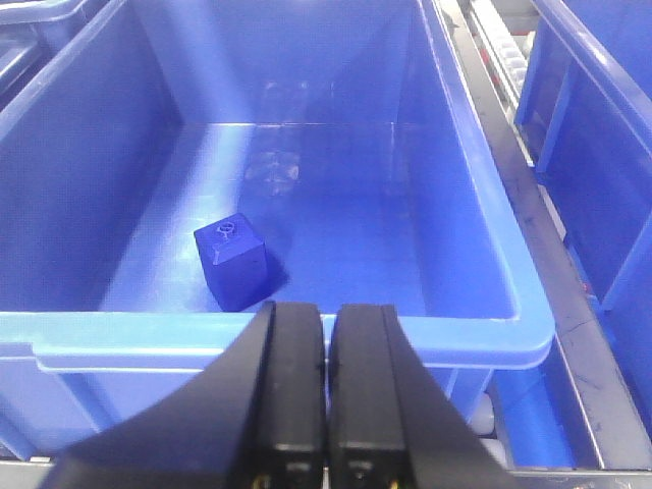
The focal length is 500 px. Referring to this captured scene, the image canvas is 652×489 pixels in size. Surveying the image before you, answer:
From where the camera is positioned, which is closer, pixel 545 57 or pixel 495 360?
pixel 495 360

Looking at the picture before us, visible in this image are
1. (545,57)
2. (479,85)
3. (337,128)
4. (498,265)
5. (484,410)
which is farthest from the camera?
(479,85)

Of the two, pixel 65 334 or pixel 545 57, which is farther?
pixel 545 57

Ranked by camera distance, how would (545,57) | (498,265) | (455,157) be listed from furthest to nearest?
(545,57) → (455,157) → (498,265)

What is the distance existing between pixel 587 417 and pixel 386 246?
0.711ft

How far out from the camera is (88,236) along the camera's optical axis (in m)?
0.459

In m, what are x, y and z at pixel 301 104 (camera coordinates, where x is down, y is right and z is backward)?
(-0.150, -0.015, -0.644)

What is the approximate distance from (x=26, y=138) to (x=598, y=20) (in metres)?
0.580

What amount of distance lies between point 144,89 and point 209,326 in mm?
439

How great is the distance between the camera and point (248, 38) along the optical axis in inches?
23.38

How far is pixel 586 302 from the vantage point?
40.4cm

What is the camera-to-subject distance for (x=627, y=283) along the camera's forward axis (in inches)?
15.29

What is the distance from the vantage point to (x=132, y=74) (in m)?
0.563

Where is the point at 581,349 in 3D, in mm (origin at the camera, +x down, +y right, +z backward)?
(94, 197, -374)

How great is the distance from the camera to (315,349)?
10.1 cm

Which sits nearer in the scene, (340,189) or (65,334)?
(65,334)

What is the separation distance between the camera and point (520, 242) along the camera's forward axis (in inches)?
10.38

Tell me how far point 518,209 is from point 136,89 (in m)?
0.427

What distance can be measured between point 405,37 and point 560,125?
193 millimetres

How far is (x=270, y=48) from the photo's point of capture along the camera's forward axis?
600 mm

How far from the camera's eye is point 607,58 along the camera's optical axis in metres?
0.409

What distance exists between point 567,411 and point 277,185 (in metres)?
0.352

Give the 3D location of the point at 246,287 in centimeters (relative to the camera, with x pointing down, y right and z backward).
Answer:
(5.6, -5.7, -43.3)
